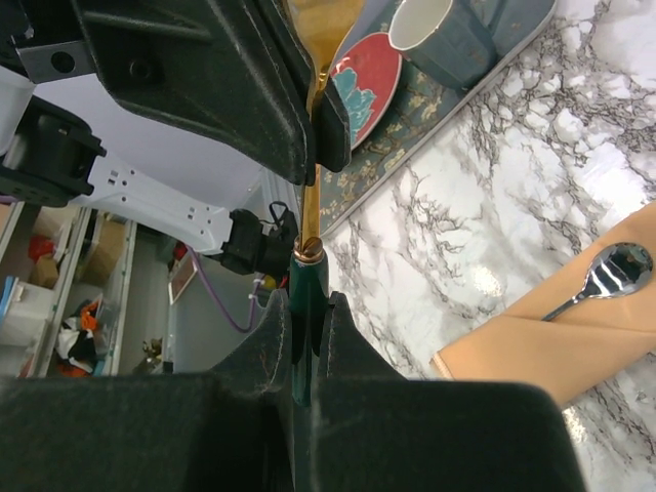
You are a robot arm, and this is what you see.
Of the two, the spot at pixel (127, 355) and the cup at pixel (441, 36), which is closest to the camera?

cup at pixel (441, 36)

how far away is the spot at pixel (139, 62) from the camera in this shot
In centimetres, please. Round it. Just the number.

11

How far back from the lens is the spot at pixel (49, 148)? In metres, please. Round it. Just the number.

0.40

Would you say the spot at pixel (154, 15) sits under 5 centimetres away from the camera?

Nope.

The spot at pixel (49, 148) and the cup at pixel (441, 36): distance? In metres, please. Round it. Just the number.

0.41

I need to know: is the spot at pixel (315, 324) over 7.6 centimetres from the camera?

Yep.

